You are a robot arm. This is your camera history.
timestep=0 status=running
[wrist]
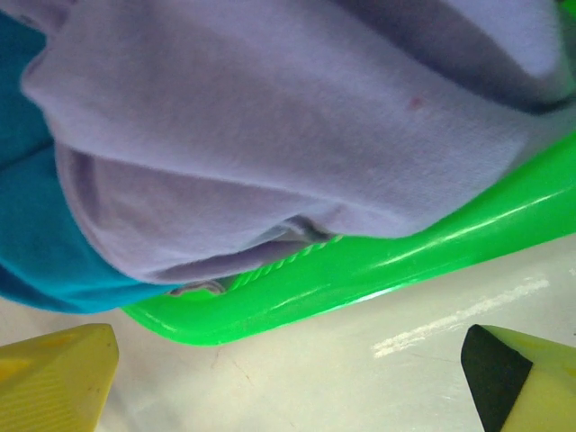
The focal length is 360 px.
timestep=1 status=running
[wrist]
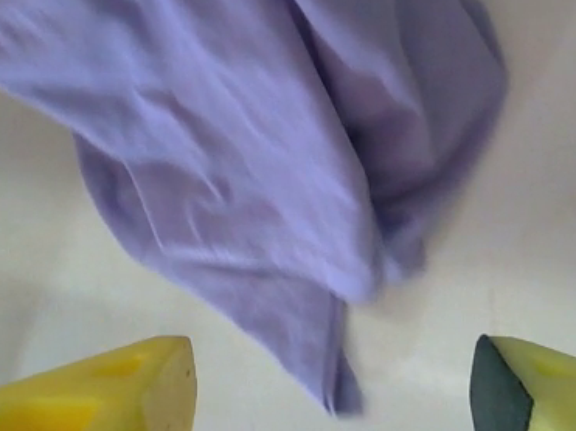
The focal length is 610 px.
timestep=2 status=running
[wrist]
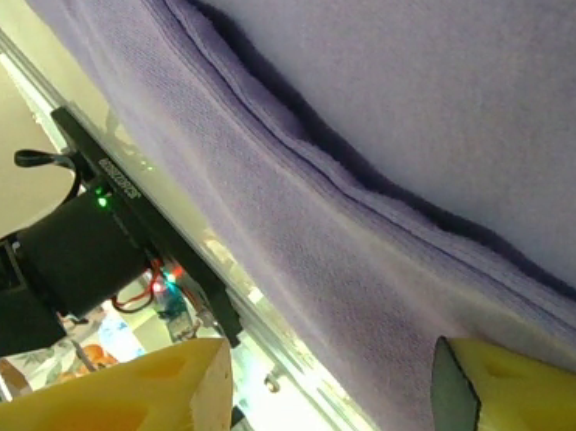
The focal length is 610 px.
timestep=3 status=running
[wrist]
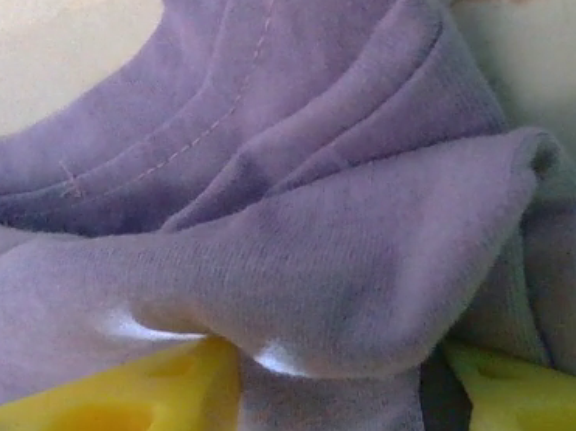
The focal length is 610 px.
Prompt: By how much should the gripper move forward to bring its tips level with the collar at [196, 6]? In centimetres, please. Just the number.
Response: 1.8

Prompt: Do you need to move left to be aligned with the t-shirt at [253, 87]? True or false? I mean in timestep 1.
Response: true

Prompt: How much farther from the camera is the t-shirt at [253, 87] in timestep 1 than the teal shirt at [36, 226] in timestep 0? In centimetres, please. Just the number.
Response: 11.0

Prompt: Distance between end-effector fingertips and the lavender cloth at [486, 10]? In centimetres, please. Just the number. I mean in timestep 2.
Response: 6.2

